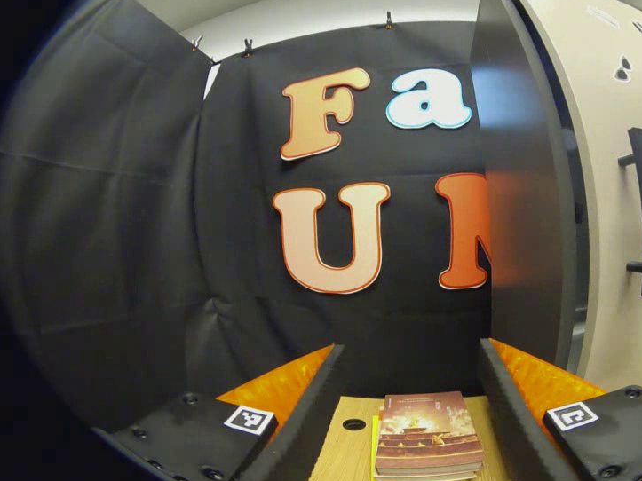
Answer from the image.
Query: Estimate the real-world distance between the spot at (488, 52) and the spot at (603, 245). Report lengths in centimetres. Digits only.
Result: 40.6
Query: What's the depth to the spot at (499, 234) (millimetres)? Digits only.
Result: 430
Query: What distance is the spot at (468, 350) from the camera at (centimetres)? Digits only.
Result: 59.2
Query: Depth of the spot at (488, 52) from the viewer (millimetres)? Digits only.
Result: 310
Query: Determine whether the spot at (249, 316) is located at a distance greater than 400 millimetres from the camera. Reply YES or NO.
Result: YES
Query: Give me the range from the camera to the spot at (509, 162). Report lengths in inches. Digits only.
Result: 12.8
